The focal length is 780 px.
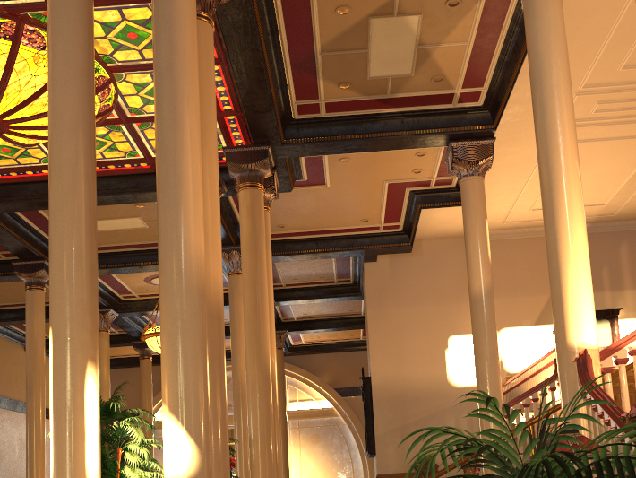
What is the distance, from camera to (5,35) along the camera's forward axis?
8.71 metres

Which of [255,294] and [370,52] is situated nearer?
[370,52]

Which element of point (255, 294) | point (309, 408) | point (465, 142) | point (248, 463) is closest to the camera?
point (255, 294)

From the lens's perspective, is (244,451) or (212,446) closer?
(212,446)

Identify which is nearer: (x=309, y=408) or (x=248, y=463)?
(x=248, y=463)

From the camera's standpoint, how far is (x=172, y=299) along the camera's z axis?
19.0 ft

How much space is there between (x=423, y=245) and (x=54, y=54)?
37.9 ft

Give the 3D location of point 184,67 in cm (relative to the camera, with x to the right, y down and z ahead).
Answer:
(-105, -129, 639)

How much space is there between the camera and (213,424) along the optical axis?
633 cm

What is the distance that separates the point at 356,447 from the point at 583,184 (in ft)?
48.8

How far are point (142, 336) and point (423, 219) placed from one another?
6816 mm

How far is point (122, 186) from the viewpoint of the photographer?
41.5 feet

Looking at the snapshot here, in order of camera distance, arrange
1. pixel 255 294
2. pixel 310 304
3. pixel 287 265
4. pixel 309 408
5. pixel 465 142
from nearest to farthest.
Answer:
1. pixel 255 294
2. pixel 465 142
3. pixel 287 265
4. pixel 310 304
5. pixel 309 408

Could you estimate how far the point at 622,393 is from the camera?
637 cm

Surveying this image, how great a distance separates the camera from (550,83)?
23.3ft

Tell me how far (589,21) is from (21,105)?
6.63m

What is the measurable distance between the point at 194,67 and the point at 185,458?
3.05 metres

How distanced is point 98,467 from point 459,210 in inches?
434

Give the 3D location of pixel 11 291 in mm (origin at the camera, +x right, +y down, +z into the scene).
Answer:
(-7116, 1238, 18499)

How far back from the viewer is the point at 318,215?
1496cm

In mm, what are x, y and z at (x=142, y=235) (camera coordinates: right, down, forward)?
(-3371, -36, 15417)

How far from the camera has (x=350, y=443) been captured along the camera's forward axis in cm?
2654

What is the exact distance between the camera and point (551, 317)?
16205 mm
